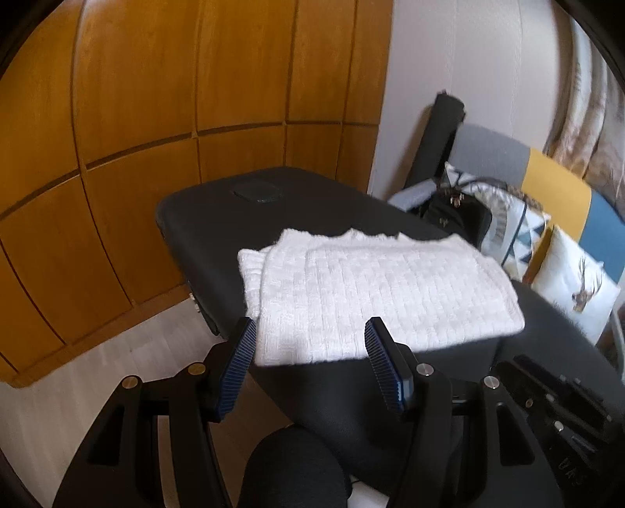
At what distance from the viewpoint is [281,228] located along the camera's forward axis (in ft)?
1.61

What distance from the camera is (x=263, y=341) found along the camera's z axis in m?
0.26

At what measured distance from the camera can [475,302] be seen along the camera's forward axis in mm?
311

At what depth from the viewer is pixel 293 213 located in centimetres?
55.0

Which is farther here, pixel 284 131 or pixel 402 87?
pixel 402 87

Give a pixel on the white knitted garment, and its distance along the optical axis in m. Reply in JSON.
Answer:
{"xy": [374, 297], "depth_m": 0.312}

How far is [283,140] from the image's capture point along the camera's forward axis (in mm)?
902

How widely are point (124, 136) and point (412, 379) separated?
808 millimetres

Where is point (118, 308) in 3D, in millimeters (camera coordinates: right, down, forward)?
(-716, 177, 687)

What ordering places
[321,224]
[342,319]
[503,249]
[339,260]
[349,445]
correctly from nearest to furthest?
[349,445] < [342,319] < [339,260] < [321,224] < [503,249]

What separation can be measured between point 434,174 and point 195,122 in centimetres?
104.5

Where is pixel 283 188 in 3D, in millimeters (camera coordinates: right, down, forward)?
(-72, -216, 686)

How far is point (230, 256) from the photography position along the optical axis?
1.325 feet

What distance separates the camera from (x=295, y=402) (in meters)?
0.22

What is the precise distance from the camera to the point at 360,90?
41.10 inches

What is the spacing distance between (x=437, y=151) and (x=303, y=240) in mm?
989

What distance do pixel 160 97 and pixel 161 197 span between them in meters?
0.33

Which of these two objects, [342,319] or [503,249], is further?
[503,249]
